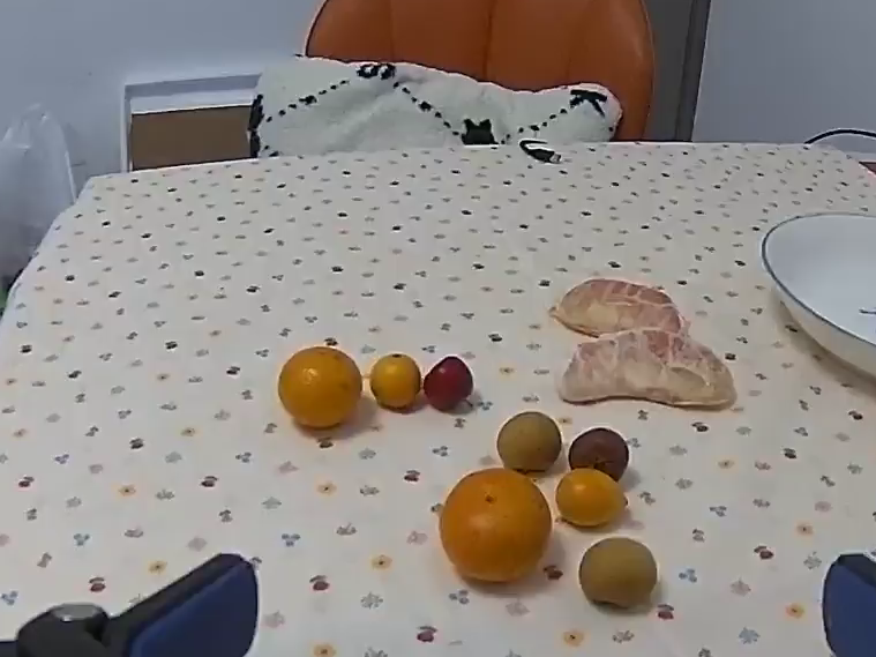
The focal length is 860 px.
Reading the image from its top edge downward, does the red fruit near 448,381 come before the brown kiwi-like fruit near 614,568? yes
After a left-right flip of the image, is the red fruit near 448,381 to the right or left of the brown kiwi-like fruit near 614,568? right
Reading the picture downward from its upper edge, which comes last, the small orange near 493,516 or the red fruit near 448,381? the small orange
